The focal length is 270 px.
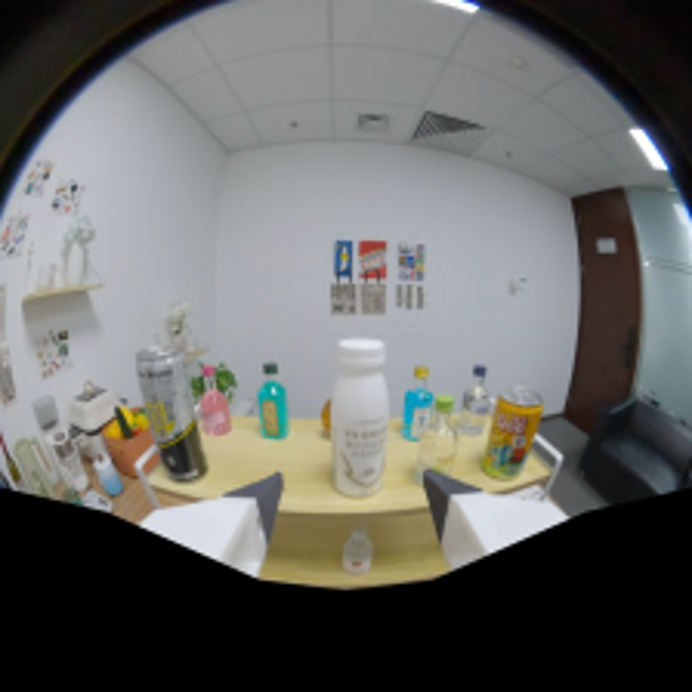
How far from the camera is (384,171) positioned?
1816 millimetres

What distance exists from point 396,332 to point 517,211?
166.3 centimetres

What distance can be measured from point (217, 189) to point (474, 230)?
214.3 centimetres

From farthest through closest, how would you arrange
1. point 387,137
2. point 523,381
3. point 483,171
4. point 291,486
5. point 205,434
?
point 523,381 > point 483,171 > point 387,137 > point 205,434 > point 291,486

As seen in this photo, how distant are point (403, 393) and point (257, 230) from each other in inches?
69.46

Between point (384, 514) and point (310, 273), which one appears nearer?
point (384, 514)

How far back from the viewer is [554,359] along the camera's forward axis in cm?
217.5

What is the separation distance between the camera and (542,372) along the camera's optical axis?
7.198ft

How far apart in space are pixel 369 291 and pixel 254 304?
0.887 metres

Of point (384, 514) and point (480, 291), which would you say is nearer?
point (384, 514)

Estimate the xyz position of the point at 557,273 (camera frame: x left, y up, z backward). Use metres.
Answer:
(-2.122, 0.749, -1.998)

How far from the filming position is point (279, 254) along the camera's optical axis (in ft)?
6.340

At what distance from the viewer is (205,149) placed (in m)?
1.359

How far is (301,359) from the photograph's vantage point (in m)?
2.095

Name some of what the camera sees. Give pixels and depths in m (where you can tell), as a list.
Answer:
- pale printed label (362,452): 0.222 m
- light wooden table (295,471): 0.274 m
- small clear glass cup (356,551)

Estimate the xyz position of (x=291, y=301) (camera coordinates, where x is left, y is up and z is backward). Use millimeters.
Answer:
(412, 355, -2005)

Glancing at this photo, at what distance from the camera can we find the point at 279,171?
1.792m

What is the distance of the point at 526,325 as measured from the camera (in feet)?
6.872
